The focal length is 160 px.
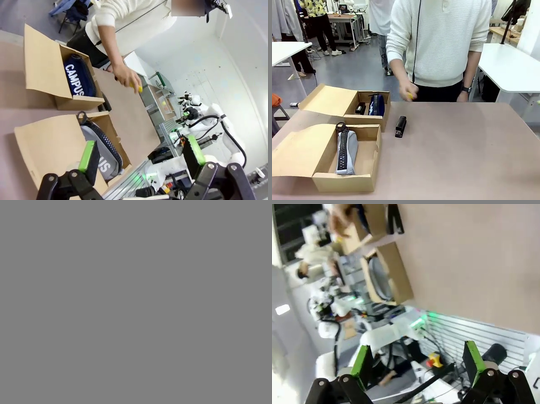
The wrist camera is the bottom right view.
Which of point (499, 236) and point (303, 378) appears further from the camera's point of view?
point (303, 378)

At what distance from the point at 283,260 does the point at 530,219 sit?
20.893 ft

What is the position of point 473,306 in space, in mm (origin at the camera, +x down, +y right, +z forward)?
(6, 177, 413)

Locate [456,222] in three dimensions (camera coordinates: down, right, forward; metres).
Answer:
(-0.190, 0.116, 0.340)

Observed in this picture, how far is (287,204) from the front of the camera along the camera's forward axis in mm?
3594

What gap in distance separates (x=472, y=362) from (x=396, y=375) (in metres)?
3.096

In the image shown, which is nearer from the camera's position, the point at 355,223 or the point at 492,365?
the point at 492,365

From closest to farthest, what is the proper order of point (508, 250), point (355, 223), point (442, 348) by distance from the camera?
point (508, 250), point (355, 223), point (442, 348)

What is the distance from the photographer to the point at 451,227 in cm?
36.0

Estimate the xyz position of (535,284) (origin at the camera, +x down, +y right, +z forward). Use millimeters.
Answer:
(-38, 239, 237)

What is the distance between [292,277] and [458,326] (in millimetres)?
6111

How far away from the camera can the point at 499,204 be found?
0.755 ft

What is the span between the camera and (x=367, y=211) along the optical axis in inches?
21.65

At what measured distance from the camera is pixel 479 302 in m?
0.385

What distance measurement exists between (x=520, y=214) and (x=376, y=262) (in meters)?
0.592

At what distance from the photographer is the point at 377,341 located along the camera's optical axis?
0.840 m

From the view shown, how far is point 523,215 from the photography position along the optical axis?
0.200m

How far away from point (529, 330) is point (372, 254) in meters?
0.614

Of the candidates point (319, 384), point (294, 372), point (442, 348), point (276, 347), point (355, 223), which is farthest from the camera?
point (294, 372)

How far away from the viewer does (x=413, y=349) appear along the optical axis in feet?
7.785

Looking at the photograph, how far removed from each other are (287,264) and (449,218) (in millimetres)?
6217

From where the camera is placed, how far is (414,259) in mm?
560

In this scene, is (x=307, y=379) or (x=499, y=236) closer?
(x=499, y=236)
